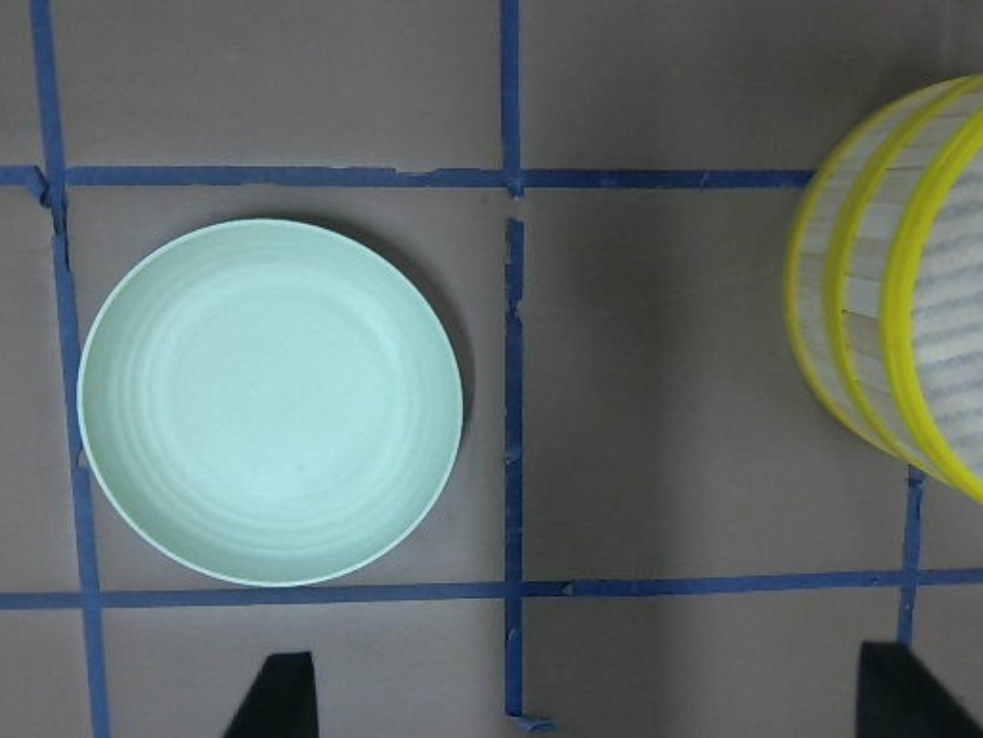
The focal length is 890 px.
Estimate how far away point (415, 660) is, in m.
0.530
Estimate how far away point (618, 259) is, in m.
0.498
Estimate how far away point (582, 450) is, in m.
0.516
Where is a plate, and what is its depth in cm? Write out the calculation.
Position in the image: (270, 408)
Edge pixels: (79, 402), (461, 402)
Apparent span = 461 − 79 = 382 px
True span ≈ 20.1 cm
Distance from the camera = focal length × true span ÷ apparent span = 890 × 20.1 ÷ 382 = 46.8 cm
